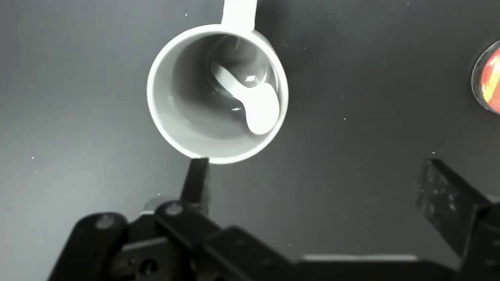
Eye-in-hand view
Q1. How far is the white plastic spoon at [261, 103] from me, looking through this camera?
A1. Approximately 24.1cm

